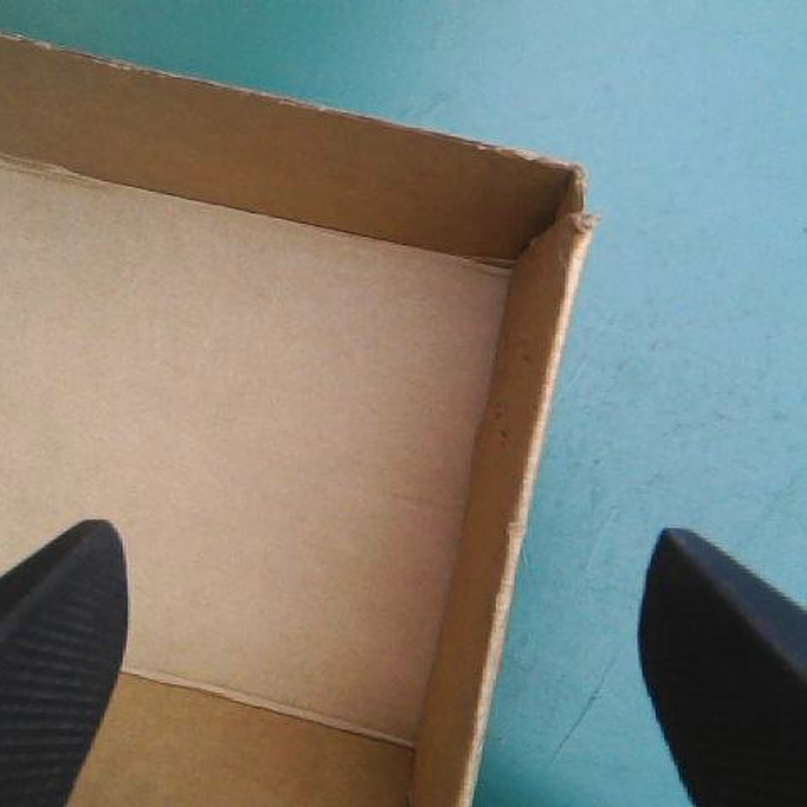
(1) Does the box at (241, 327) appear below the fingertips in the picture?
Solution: No.
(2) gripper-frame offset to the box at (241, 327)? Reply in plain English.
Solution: The TCP reaches the box at (241, 327) after a tool-frame translation of 5.3 cm to the left, 2.4 cm down and 19.4 cm forward.
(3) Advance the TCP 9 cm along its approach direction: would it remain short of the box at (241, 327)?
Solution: yes
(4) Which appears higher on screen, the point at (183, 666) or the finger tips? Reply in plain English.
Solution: In the picture, the finger tips appear higher than the point at (183, 666).
